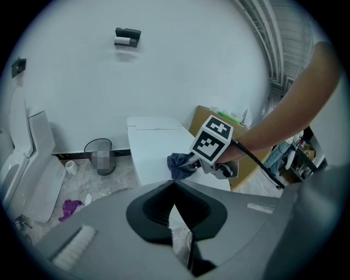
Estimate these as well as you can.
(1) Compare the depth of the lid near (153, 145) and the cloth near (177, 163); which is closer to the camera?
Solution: cloth
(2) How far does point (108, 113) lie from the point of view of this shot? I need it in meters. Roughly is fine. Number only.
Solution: 0.56
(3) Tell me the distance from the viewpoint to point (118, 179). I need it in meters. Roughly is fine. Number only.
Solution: 0.60
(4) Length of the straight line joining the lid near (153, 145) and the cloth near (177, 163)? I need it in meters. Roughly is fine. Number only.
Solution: 0.15
